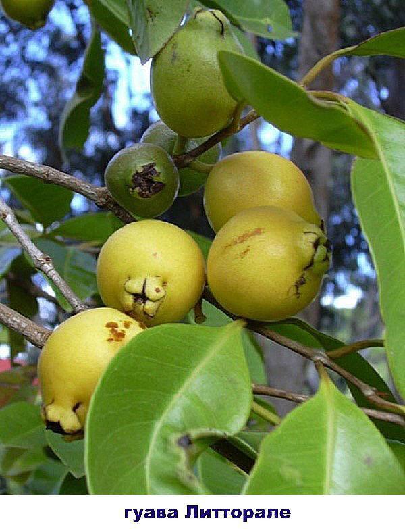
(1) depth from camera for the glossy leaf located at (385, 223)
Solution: 305 millimeters.
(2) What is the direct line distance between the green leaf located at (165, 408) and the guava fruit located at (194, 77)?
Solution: 106 millimeters.
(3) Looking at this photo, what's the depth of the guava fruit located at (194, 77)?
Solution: 329 millimeters.
